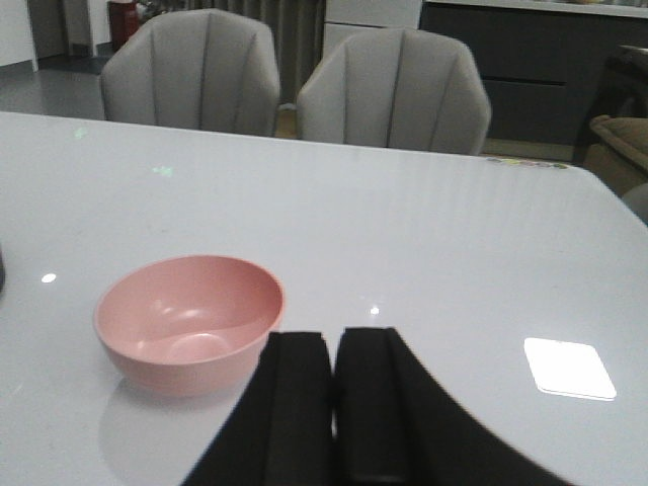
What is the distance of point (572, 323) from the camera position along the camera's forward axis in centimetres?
46.8

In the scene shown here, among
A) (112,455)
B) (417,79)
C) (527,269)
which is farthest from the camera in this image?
(417,79)

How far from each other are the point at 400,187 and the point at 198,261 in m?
0.401

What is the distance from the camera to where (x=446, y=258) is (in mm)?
562

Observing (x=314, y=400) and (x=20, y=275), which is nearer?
(x=314, y=400)

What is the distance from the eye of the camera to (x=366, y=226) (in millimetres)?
623

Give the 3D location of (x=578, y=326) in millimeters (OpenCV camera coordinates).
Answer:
(238, 88, 466)

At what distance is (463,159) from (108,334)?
68.6cm

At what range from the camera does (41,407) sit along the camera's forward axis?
34.4 cm

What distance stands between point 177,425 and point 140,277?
0.384 ft

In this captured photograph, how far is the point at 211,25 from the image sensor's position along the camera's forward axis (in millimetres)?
1367

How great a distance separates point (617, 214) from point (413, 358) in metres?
0.723

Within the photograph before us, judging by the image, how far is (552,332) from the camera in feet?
1.493

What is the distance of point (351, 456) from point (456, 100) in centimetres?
124.1

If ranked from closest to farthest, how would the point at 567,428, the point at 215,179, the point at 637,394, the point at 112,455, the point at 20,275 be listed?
1. the point at 112,455
2. the point at 567,428
3. the point at 637,394
4. the point at 20,275
5. the point at 215,179

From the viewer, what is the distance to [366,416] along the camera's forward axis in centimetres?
8.7

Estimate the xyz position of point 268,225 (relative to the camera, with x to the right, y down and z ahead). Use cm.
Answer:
(-6.4, -0.7, 61.0)

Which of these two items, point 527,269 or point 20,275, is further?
point 527,269

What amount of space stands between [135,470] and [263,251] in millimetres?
279

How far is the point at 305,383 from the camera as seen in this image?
0.093 metres

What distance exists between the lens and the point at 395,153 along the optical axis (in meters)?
0.886

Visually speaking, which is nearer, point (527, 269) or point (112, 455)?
point (112, 455)

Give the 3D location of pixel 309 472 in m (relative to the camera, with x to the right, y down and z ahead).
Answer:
(-0.002, 0.035, 0.074)
